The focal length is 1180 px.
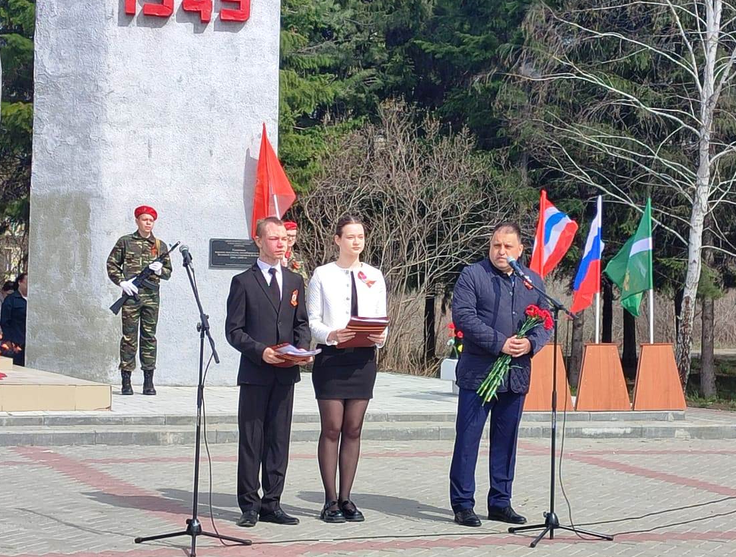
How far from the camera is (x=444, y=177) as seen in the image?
28129 mm

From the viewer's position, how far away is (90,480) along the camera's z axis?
968 cm

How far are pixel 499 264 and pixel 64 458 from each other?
481cm

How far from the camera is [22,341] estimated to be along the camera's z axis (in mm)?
17531

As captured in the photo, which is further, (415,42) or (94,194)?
(415,42)

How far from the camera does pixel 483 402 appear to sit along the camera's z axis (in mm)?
8132

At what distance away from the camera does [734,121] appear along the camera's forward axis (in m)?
25.0

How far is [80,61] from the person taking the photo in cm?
1640

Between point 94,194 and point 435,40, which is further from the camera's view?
point 435,40

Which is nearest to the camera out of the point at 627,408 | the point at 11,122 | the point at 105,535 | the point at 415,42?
the point at 105,535

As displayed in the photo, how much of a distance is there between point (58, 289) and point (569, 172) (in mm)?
14033

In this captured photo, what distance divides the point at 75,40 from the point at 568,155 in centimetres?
1101

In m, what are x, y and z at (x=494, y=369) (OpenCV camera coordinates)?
(0.86, 0.62, 8.04)

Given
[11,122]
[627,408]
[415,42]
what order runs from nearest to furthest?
[627,408], [11,122], [415,42]

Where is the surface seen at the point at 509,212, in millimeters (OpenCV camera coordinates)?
(3540, -1653, 29440)

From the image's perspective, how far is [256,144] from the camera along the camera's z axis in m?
16.8

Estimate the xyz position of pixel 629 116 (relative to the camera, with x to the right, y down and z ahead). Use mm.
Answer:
(6195, -3822, 27903)

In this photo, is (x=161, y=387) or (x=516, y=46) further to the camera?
(x=516, y=46)

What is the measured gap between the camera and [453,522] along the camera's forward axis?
27.1 ft

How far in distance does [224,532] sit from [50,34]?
428 inches

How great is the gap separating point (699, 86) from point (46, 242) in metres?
13.4

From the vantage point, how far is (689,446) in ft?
43.1

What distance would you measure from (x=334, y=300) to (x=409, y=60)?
2787 cm
